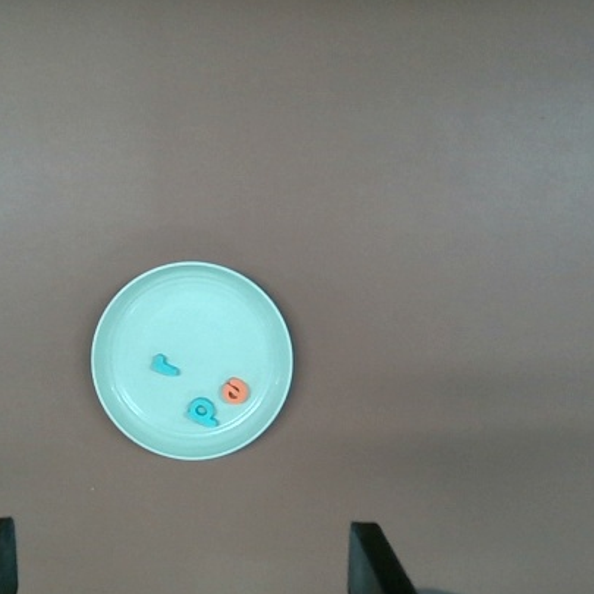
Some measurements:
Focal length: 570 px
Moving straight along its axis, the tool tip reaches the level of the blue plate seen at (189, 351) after 0.417 m.
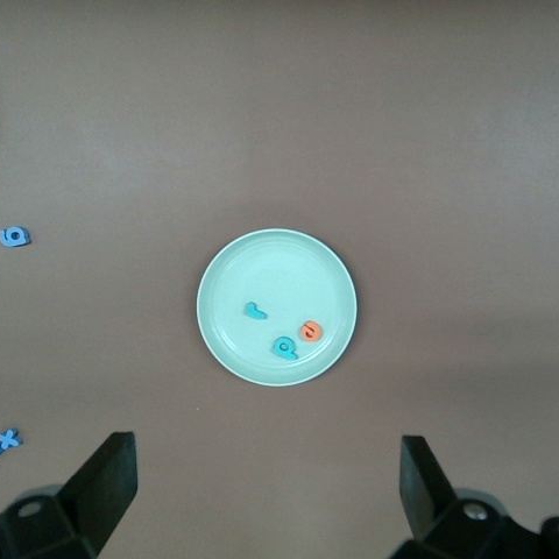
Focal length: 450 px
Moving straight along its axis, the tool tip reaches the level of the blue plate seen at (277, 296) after 0.417 m.
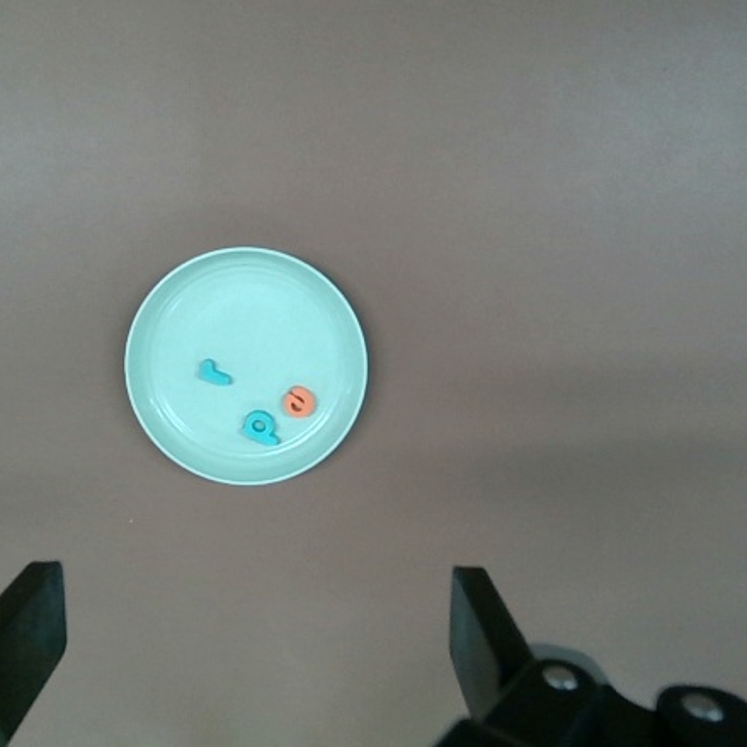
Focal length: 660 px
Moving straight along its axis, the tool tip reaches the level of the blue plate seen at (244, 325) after 0.397 m.
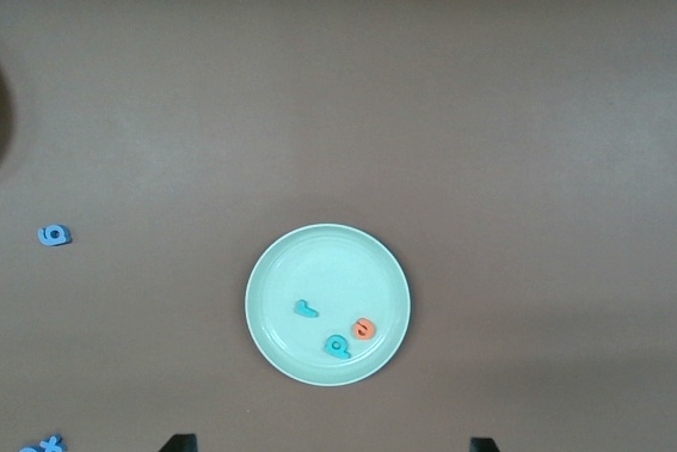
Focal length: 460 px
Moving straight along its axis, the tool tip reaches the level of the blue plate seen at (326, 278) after 0.413 m.
